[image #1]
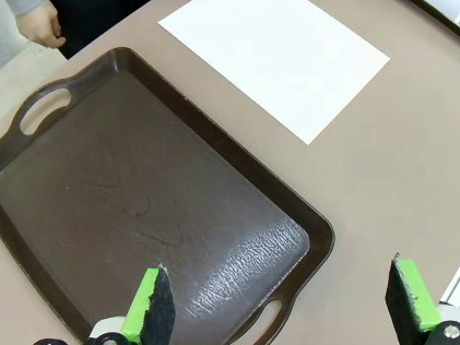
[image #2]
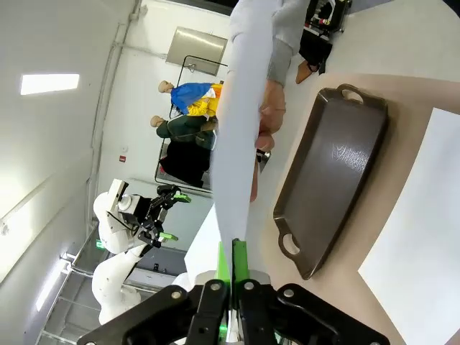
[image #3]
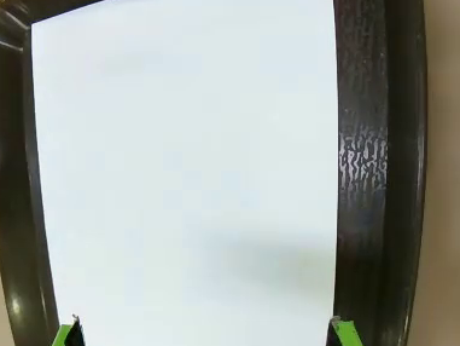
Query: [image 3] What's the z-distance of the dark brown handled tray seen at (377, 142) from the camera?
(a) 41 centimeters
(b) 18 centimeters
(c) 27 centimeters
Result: b
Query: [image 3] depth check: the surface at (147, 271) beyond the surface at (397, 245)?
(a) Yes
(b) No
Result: a
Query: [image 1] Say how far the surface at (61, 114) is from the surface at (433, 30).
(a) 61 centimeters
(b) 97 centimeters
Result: a
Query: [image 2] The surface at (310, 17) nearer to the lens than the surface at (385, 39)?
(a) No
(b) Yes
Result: a
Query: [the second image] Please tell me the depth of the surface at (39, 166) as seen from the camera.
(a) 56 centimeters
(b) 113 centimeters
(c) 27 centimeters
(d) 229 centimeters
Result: d
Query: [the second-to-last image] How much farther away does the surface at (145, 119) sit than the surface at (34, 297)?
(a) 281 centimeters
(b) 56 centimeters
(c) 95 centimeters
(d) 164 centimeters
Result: d
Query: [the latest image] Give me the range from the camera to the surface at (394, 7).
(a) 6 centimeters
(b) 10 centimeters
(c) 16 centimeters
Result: c
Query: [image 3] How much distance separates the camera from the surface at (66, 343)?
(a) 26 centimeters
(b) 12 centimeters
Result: b
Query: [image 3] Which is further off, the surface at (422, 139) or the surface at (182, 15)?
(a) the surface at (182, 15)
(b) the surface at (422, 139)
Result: a
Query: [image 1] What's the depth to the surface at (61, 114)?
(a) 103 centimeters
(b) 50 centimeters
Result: b
